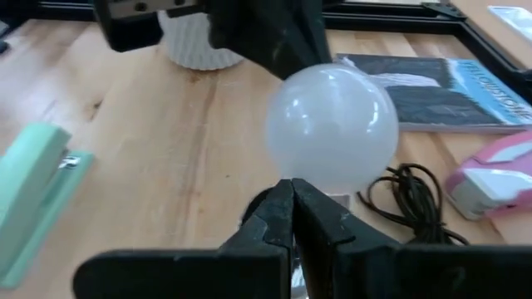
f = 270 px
Is the frosted lightbulb inside 8.2 centimeters of the manipulator's finger tips? True or false?
Answer: True.
how far left or right do the fingers have to go to be in line with the pink stapler
A rough figure will do. Tell me briefly.
Answer: Should be 17 centimeters right.
Which side would I find the book at 451,98 on relative to my fingers, left or right? Tell me briefly.
Answer: I'm going with right.
Would moving the gripper 50 centimeters in its pointing direction leave it still before the book at 451,98? True or false?
Answer: False.
How far is the pink stapler beyond where the jaws currently end, along the gripper axis? A rough figure will do. Tell me briefly.
Answer: The pink stapler: 10 centimeters.
